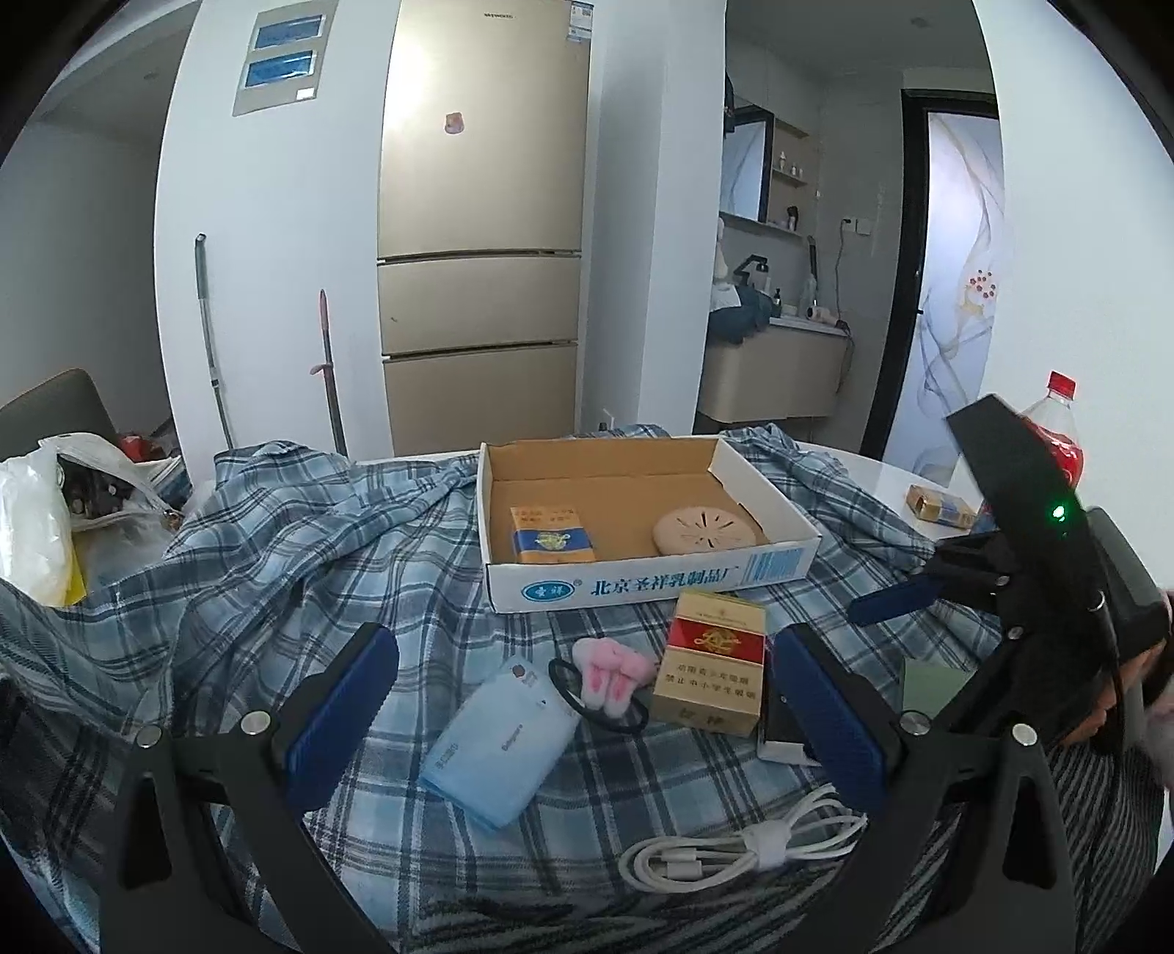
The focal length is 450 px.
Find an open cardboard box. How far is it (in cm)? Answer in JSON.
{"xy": [734, 580], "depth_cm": 30.2}
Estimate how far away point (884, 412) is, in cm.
177.1
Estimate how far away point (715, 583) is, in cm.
30.0
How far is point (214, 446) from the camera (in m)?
1.285
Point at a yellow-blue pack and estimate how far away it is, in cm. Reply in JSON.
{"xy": [551, 534], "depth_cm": 32.4}
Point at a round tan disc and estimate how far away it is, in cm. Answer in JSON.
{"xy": [706, 530], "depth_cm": 34.9}
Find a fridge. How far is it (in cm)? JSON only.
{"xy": [481, 221], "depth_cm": 94.0}
